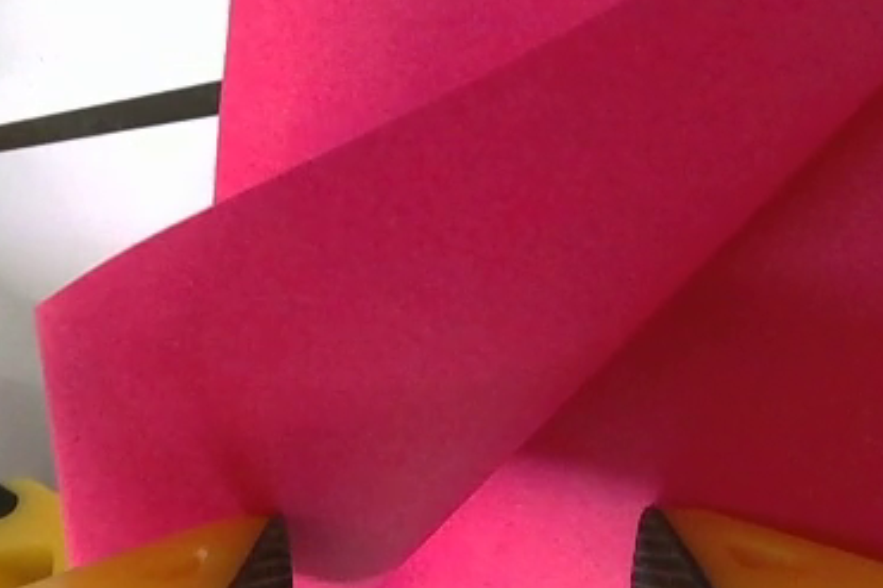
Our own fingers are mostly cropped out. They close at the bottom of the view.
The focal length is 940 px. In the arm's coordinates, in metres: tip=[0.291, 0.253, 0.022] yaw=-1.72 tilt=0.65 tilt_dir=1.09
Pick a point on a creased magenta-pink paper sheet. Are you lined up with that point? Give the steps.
Creased magenta-pink paper sheet: at (717, 91)
Going straight down, the gripper lands at: (512, 520)
Gap right in the picture ≈ 0.020 m
Gap up in the picture ≈ 0.048 m
Picture right, in the arm's axes = (cos(yaw), sin(yaw)) = (cos(-1.72), sin(-1.72)) = (-0.149, -0.989)
Picture up, in the arm's axes = (-sin(yaw), cos(yaw)) = (0.989, -0.149)
Move = gap right * picture right + gap up * picture up = 0.020 * (-0.149, -0.989) + 0.048 * (0.989, -0.149) = (0.044, -0.027) m
Goal = tip + move = (0.291, 0.253) + (0.044, -0.027) = (0.335, 0.226) m
Length of the move = sqrt(0.044^2 + (-0.027)^2) = 0.052 m
Lined up (within 0.02 m)? 0.052 >= 0.02, so no
